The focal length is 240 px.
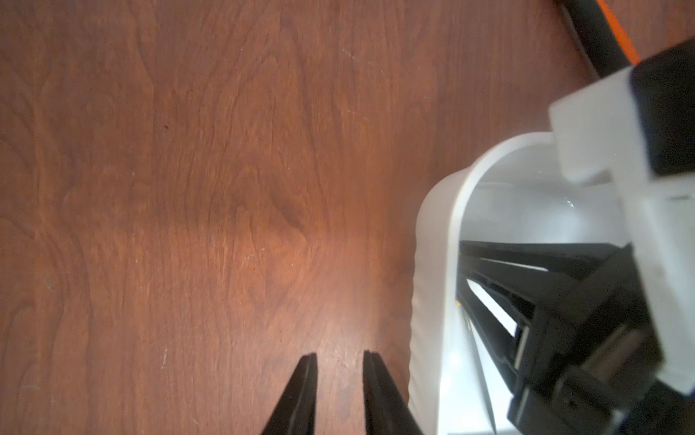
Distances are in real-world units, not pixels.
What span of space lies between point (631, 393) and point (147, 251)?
23.7 cm

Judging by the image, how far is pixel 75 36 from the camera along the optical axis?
145mm

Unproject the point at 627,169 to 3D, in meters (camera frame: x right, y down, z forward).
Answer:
(0.092, -0.015, 0.079)

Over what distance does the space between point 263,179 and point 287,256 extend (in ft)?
0.170

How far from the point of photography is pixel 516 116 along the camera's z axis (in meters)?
0.189

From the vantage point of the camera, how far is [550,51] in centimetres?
18.9

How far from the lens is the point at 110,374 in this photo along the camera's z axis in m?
0.160

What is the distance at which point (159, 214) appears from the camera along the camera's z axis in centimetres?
15.8

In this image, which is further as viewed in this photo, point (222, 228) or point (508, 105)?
point (508, 105)

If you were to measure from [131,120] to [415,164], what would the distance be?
0.189 meters

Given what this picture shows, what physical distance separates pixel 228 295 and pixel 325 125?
129 millimetres

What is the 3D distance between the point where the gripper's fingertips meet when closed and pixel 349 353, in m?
0.097

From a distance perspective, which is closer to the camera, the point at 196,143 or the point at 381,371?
the point at 381,371

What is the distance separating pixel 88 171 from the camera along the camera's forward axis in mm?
151

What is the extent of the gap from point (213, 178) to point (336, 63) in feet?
0.364

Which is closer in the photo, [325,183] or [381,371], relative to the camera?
[381,371]

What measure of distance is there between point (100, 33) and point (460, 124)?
0.790ft

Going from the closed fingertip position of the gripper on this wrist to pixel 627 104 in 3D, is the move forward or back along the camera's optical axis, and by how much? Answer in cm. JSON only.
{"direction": "back", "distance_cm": 1.7}

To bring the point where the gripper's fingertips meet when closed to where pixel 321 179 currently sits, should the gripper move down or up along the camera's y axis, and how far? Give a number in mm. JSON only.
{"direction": "up", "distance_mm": 77}

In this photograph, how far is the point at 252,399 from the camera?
0.174m

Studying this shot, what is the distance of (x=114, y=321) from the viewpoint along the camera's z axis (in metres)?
0.158

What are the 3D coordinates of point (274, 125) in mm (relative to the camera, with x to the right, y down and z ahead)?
(-47, -59, 165)

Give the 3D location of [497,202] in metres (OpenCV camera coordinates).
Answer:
(0.117, -0.012, 0.186)

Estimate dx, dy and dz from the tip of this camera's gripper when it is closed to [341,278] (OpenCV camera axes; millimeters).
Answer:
(-2, -10, 82)

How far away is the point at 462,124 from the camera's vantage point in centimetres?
18.3
